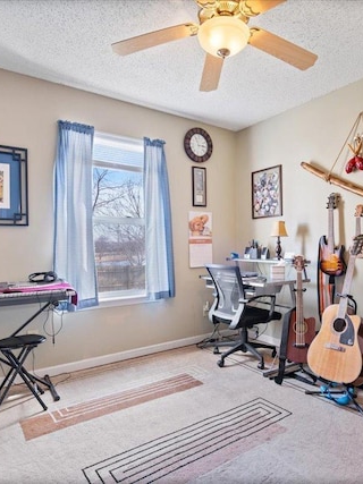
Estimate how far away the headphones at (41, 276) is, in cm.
283.6
